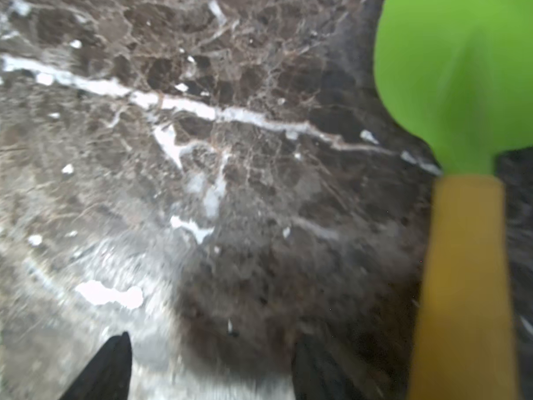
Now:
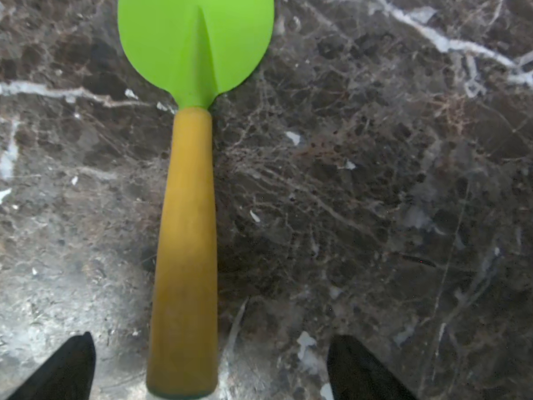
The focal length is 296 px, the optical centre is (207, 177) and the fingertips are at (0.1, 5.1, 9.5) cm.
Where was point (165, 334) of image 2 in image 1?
out of view
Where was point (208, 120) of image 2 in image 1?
[502, 195]
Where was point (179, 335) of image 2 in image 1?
out of view
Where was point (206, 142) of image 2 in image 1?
[500, 228]
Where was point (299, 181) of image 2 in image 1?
out of view
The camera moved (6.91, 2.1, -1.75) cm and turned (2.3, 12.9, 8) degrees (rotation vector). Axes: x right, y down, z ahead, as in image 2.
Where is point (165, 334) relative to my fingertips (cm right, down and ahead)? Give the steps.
Match in image 1: out of view, so can't triangulate
Depth: about 10.2 cm
Right of the camera: about -1.4 cm
Down from the camera: about 5.0 cm
Offset = (right, down, depth) - fingertips = (-1.4, 5.0, 10.2) - (0.1, 5.1, 9.5) = (-1.5, -0.1, 0.7) cm
Between the fingers? maybe
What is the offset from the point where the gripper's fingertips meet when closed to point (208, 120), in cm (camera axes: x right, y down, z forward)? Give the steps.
Match in image 1: (502, 195)
Lens distortion: small
With the camera's turn undone = (502, 195) rotated by (-2.3, -12.9, -8) degrees = (393, 173)
Shift in x = 393 - 208 = 185 px
Pixels from centre = 393 - 207 = 186 px
Depth = (focal length * move right - pixels from centre * move ahead) / shift = (296 * 6.91 - 186 * (-1.75)) / 185 = (2045.36 - (-325.5)) / 185 = 2370.86 / 185 = 12.8 cm
Right of the camera: about 0.1 cm
Down from the camera: about -2.3 cm
Offset = (right, down, depth) - fingertips = (0.1, -2.3, 12.8) - (0.1, 5.1, 9.5) = (0.0, -7.4, 3.3) cm
Between the fingers? no
